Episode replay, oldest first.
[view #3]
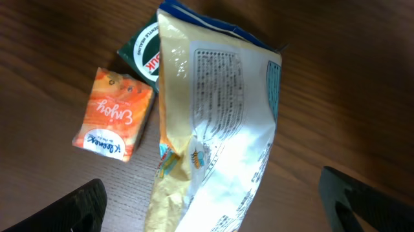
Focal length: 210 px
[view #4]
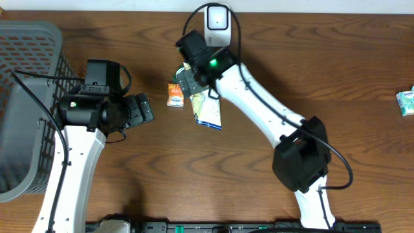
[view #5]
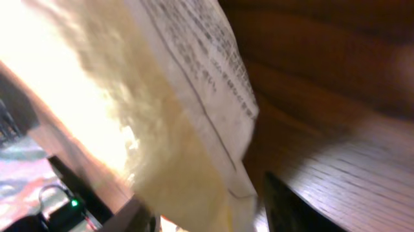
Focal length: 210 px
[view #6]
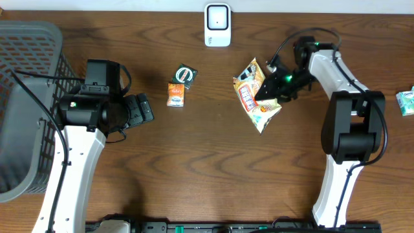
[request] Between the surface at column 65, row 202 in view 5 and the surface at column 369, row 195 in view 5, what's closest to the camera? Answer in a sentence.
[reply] The closer one is the surface at column 369, row 195 in view 5.
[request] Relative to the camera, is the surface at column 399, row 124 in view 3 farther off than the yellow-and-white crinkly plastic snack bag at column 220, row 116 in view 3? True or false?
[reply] True
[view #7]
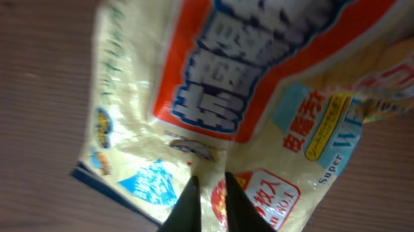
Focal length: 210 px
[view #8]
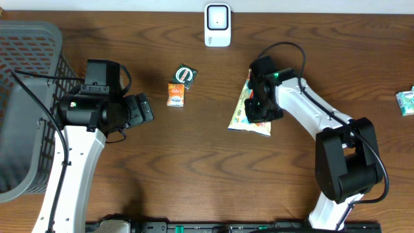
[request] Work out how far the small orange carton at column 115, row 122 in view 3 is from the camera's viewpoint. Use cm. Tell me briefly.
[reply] Estimated at 17.5 centimetres.
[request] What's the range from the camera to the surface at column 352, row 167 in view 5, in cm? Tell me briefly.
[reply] Roughly 9.8 centimetres from the viewpoint.
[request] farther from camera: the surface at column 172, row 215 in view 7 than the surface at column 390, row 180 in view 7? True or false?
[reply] False
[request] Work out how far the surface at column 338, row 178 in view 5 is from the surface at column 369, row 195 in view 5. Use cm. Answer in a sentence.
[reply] That's roughly 1.4 centimetres.
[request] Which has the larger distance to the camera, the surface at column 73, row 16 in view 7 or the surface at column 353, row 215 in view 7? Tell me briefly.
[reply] the surface at column 353, row 215 in view 7
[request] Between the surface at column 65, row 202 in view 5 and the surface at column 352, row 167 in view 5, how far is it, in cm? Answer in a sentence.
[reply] I'd say 62.6 centimetres.
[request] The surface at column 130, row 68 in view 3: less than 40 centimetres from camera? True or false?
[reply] True
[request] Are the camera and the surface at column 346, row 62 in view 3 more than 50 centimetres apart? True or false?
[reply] False
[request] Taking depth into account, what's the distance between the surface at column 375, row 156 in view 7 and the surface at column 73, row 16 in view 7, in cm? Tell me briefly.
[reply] Approximately 17.0 centimetres.
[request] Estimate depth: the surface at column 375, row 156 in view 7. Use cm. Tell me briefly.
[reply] 11.3 centimetres.
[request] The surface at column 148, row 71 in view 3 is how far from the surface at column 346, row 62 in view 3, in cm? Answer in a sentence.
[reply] I'd say 20.2 centimetres.
